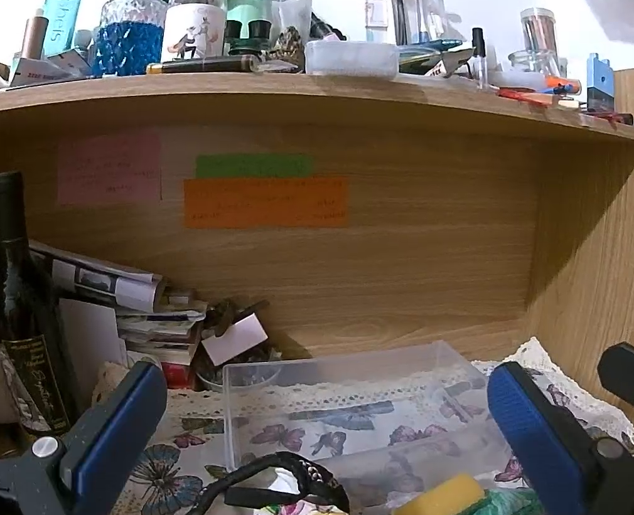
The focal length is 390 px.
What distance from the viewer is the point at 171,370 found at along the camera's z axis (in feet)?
1.272

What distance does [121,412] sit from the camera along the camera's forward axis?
7.9 centimetres

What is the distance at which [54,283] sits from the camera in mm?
319

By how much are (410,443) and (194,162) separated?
0.387 meters

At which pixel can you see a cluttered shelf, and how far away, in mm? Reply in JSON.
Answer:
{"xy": [265, 95], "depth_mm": 256}

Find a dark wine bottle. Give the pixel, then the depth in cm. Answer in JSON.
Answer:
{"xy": [23, 315], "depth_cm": 24.2}

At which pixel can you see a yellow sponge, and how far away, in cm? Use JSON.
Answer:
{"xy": [437, 503], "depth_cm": 20.8}

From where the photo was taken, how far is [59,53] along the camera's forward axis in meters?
0.227

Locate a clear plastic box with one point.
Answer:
[353,403]

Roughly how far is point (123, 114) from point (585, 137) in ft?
1.668

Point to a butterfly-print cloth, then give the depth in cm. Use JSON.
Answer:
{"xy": [152, 472], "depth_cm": 29.8}

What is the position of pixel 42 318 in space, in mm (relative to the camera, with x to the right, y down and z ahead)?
(-226, 50, 257)

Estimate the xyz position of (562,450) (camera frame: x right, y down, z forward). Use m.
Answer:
(0.052, 0.042, 0.063)

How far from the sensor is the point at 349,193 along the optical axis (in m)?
0.492

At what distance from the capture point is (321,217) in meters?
0.494

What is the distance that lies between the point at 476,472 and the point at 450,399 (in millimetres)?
120

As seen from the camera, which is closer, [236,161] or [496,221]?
[236,161]

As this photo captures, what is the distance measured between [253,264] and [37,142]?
1.125 feet

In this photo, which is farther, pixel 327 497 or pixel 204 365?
pixel 204 365

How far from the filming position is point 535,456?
7.3 cm

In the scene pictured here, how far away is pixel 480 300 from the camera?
1.863ft

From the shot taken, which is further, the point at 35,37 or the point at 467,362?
the point at 467,362
